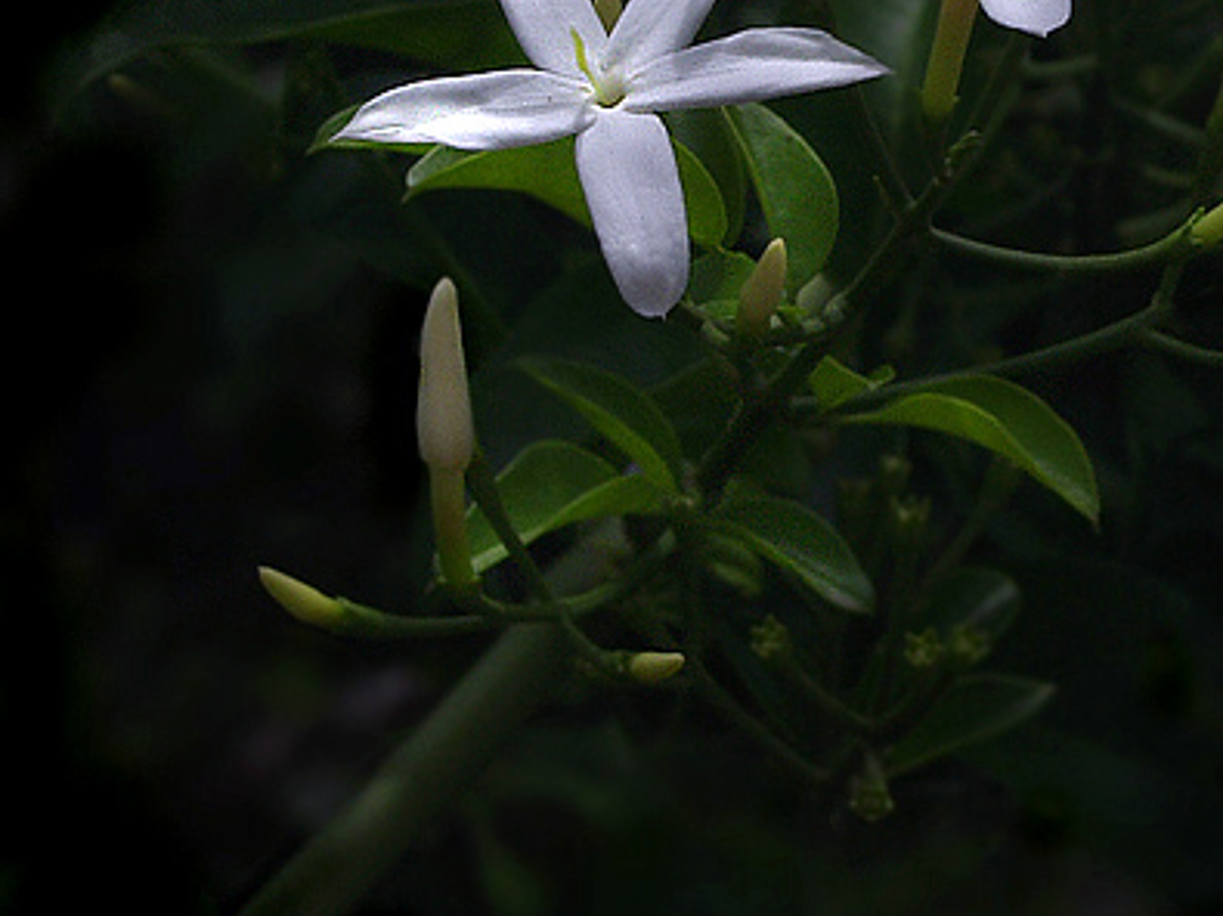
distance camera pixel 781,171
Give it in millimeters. roughly 205 mm
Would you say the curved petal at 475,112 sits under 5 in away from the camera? no
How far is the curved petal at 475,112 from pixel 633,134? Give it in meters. roughly 0.010 m
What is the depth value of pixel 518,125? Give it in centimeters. roughly 18.3 cm
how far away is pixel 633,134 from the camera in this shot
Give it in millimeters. roughly 182 mm
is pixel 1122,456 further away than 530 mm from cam no
